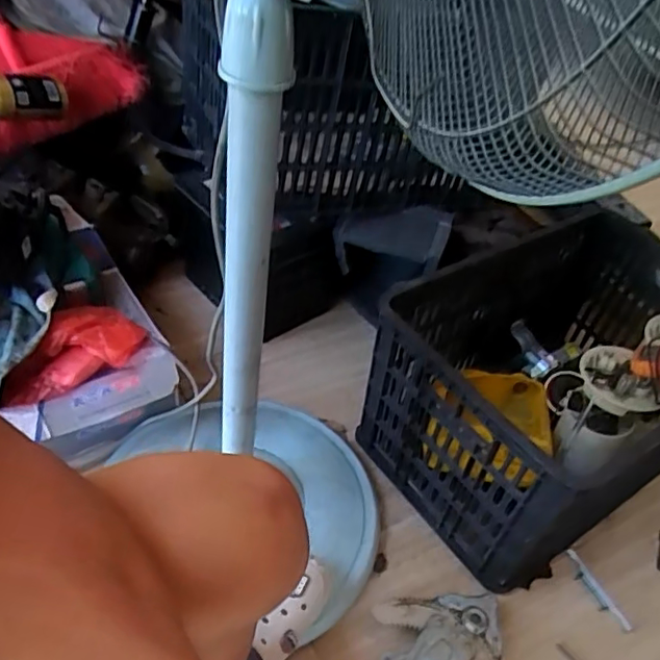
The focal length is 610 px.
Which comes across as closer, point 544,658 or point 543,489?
point 543,489

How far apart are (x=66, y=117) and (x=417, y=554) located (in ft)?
2.73

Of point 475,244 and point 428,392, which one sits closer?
point 428,392

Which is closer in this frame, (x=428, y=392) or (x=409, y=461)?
(x=428, y=392)

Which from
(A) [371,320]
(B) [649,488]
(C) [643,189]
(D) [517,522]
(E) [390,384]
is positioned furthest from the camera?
(C) [643,189]

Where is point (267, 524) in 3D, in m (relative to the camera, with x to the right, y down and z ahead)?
(-0.030, 0.095, 0.283)

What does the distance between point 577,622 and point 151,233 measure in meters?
0.87

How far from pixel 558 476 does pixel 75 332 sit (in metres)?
0.60

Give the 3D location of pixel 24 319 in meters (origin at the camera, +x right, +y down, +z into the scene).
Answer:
(-0.392, -0.009, 0.794)

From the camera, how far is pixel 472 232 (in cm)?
95.6

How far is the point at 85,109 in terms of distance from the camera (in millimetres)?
1052

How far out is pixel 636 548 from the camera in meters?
0.82

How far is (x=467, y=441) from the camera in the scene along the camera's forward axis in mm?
690

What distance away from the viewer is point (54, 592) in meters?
0.20

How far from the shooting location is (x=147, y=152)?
1122 mm

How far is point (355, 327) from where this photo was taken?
108.2cm

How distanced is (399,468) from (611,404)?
0.962 feet

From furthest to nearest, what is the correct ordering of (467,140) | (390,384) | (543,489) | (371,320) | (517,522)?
(371,320) > (390,384) > (517,522) > (543,489) > (467,140)

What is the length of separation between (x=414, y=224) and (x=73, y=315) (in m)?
0.50

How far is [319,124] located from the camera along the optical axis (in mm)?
859

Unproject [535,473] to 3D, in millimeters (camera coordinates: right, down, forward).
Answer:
(216, 152, 616)

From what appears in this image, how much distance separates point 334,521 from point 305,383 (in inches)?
10.73

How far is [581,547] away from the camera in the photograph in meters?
0.80
